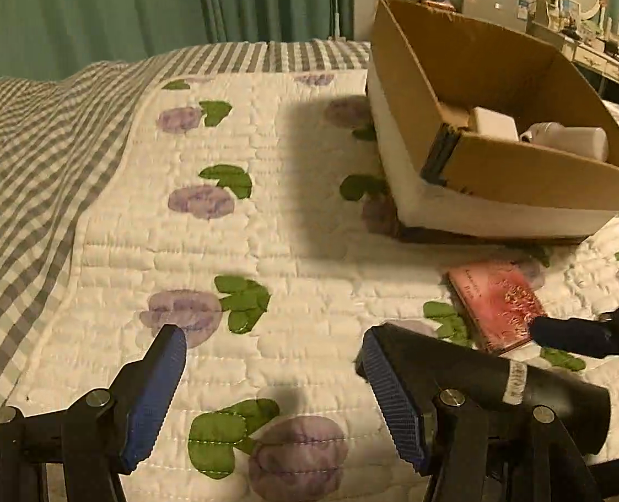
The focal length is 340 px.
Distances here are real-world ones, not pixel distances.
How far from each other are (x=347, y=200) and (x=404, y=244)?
0.175ft

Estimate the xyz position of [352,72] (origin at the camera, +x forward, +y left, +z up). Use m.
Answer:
(0.349, -0.054, 0.204)

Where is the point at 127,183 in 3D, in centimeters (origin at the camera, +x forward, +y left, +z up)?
(23.2, 14.0, 5.3)

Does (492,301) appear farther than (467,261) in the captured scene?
No

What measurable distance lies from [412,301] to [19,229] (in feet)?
0.915

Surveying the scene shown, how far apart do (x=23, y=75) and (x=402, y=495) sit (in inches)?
44.12

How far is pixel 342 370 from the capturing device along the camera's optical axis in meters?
0.162

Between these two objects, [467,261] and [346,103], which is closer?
[467,261]

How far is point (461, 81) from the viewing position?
29.9cm

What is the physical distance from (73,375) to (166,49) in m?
1.679

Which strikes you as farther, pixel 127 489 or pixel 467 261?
pixel 467 261

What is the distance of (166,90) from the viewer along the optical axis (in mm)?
307

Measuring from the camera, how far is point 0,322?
0.403 ft

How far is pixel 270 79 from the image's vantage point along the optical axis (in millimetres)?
336

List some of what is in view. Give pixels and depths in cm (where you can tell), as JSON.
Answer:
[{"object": "quilt", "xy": [230, 254], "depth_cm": 20.5}, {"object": "cluttered dresser", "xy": [583, 28]}, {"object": "booklet", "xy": [495, 303], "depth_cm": 20.0}, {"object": "cardboard box", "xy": [495, 176], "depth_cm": 16.4}]

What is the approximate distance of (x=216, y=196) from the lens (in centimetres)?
23.5

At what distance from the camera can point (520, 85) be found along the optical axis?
0.959 ft

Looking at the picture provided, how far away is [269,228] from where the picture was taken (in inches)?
8.78
